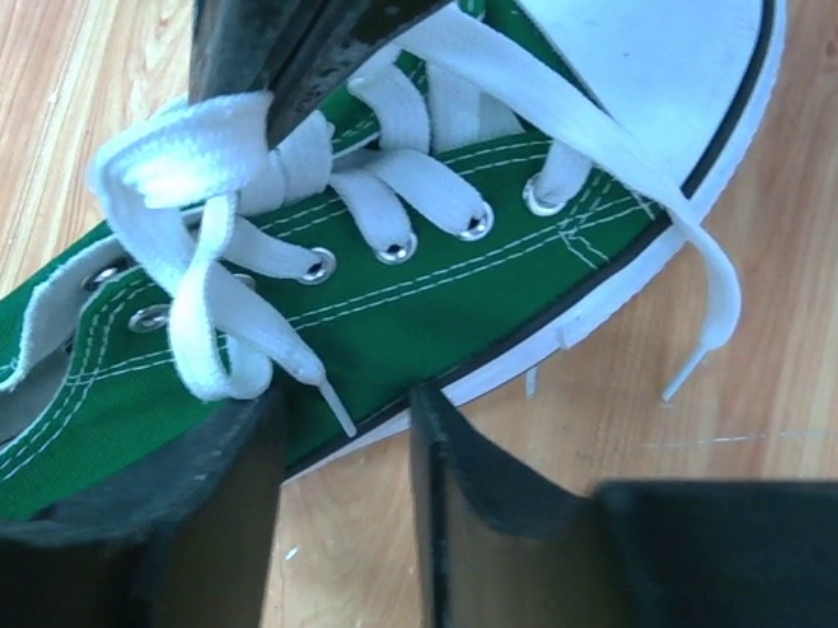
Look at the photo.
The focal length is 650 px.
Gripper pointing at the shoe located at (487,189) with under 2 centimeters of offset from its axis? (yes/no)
No
